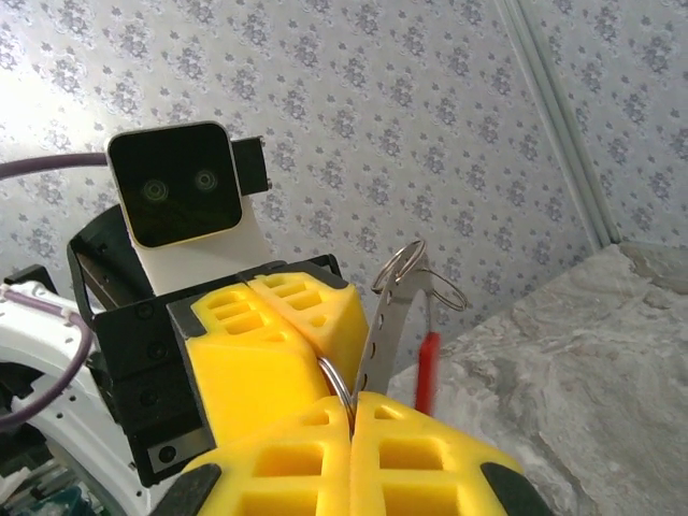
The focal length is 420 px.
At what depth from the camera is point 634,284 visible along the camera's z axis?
24.98 inches

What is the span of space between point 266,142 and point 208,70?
0.466 feet

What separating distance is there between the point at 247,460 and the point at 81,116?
74.9 centimetres

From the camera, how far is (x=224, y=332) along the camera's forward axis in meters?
0.109

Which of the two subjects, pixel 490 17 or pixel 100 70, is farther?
pixel 490 17

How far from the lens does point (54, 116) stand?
64.3 cm

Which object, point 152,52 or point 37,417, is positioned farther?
point 152,52

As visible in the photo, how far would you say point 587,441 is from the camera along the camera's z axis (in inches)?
17.26

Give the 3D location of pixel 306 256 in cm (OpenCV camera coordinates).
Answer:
(-6.8, -0.4, 74.0)

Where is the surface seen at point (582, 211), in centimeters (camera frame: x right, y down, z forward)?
(46.1, -9.2, 81.1)

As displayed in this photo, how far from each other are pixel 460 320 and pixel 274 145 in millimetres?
472

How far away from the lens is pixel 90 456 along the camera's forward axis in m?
0.399

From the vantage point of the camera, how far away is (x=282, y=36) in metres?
0.677

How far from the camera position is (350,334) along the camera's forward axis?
0.110 meters

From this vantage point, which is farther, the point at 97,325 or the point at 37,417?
the point at 37,417

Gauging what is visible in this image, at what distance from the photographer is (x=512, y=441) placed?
1.603 ft

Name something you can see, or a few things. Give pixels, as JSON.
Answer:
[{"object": "keyring", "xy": [338, 376]}, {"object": "perforated metal strip", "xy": [385, 316]}]

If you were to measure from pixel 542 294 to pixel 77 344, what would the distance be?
696 millimetres
